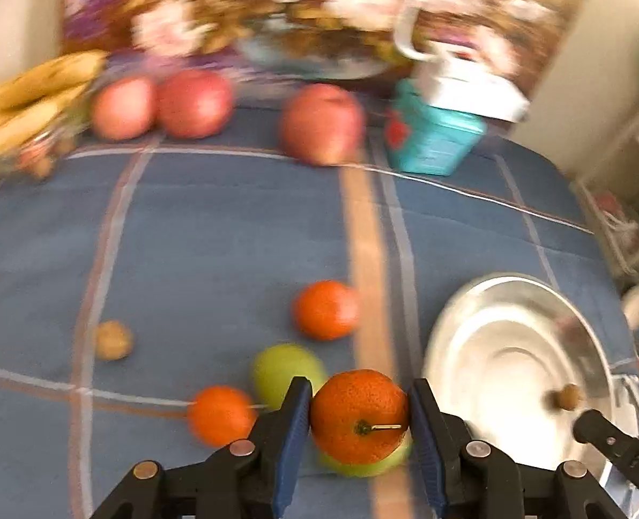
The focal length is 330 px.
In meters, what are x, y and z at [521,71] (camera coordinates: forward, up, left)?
(0.307, 0.248, -0.241)

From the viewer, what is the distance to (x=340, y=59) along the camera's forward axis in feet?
1.037

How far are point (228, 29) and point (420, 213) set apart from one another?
0.927 ft

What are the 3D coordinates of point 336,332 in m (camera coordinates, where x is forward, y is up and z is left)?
(0.211, -0.048, -0.011)

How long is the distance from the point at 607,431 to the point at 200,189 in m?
0.353

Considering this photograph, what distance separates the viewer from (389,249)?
0.271m

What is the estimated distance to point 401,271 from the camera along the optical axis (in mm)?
263

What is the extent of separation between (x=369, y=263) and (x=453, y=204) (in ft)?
0.466

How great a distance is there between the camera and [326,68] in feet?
1.065

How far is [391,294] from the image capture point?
0.825 ft

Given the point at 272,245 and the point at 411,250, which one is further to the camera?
the point at 411,250

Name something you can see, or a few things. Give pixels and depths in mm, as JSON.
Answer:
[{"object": "green fruit", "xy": [283, 370], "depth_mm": 178}, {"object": "orange tangerine", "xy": [358, 415], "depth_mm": 100}, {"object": "steel bowl", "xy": [463, 346], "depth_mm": 243}, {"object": "small brown fruit", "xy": [113, 340], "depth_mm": 177}]

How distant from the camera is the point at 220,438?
0.158 m

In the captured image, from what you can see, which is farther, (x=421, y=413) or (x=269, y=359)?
(x=269, y=359)

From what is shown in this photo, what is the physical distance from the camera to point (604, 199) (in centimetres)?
44.9

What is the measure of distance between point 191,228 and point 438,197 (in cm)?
24.4

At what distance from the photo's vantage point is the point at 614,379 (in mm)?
257

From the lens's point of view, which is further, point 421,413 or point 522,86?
point 522,86
